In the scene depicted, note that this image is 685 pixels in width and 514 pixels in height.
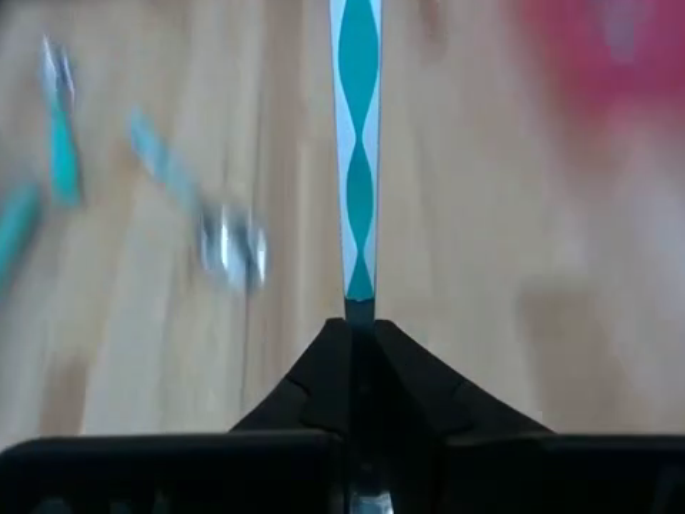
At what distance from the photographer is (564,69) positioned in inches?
14.51

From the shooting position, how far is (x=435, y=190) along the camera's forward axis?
322mm

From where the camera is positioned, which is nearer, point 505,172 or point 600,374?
point 600,374

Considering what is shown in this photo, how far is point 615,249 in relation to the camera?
28.6 cm

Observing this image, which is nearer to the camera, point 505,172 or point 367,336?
point 367,336

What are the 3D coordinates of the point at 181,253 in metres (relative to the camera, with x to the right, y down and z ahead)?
(-0.112, -0.002, 0.317)

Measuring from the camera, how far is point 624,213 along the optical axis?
29.9 centimetres

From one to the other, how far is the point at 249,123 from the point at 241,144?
2.4 centimetres

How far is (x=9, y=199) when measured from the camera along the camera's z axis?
13.57 inches

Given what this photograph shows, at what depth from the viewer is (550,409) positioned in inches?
9.61

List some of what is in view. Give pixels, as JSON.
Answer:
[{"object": "teal-handled spoon", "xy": [356, 143]}]

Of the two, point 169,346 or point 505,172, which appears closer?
point 169,346

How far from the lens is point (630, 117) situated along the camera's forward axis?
33.7 cm

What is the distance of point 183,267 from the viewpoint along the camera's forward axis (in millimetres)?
311

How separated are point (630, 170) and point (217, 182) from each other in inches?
11.30

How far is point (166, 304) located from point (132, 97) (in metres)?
0.221

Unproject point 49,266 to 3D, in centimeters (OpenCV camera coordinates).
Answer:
(-21.4, 0.7, 32.3)

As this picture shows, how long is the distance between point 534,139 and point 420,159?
82 millimetres
